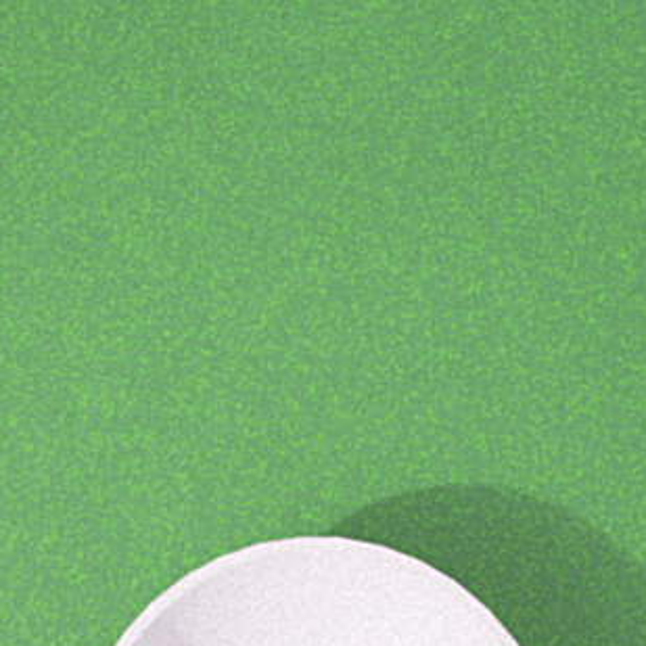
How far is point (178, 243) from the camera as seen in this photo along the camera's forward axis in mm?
341

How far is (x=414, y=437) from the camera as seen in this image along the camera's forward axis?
1.036 ft

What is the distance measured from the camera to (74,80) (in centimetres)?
36.3

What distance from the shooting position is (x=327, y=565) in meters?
0.278

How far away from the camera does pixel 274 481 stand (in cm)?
31.3

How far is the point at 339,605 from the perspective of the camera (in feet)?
0.936

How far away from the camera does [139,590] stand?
303mm

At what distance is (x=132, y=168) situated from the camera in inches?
13.81
